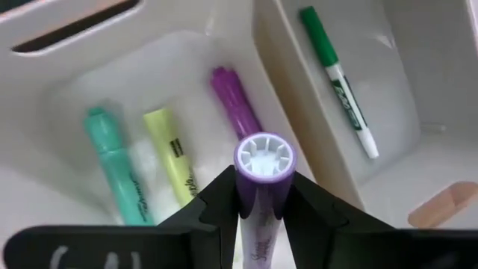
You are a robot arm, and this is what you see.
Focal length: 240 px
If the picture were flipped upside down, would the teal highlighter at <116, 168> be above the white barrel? yes
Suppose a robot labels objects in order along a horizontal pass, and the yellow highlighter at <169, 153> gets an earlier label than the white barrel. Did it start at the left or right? left
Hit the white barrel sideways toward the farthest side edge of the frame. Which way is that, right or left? left
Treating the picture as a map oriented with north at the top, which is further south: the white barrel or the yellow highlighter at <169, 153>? the yellow highlighter
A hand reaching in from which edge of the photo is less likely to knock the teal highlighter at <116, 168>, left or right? right
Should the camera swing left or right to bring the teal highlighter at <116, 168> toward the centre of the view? left
